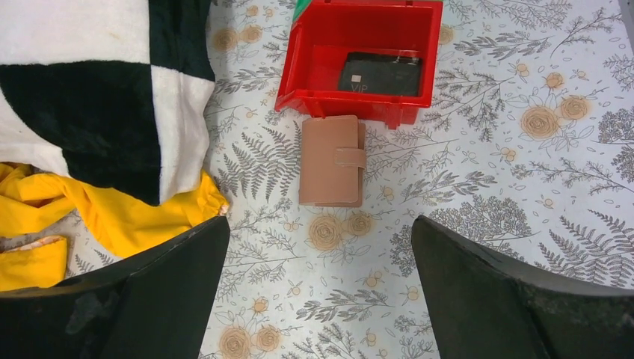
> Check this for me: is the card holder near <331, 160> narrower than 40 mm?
no
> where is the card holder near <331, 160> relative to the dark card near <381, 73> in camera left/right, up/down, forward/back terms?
61 mm left; 106 mm down; 13 mm back
